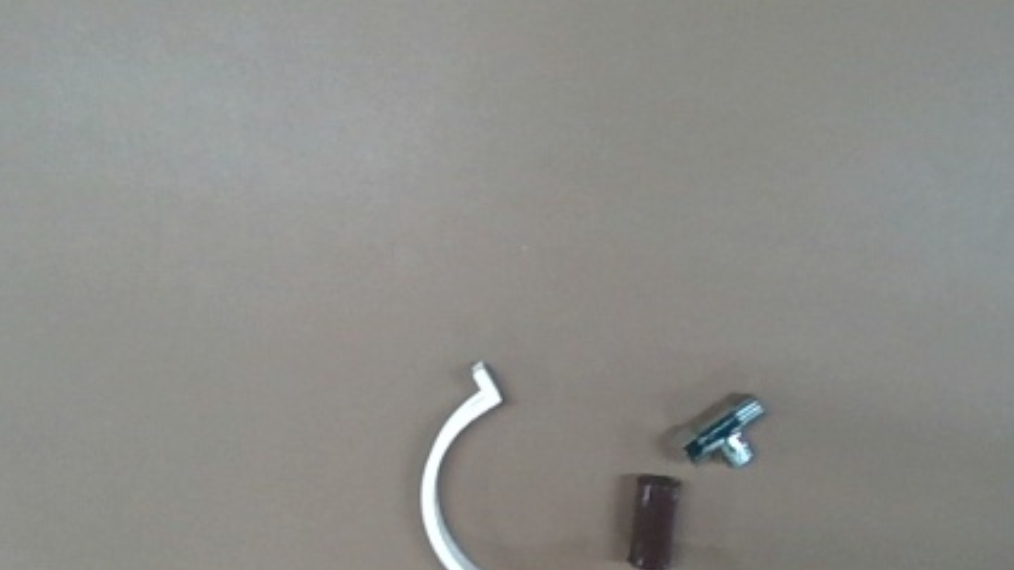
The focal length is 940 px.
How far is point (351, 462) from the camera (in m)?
0.659
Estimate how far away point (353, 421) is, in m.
0.653
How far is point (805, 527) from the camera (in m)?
0.649
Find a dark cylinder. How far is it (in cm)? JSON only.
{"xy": [657, 493], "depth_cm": 62.6}
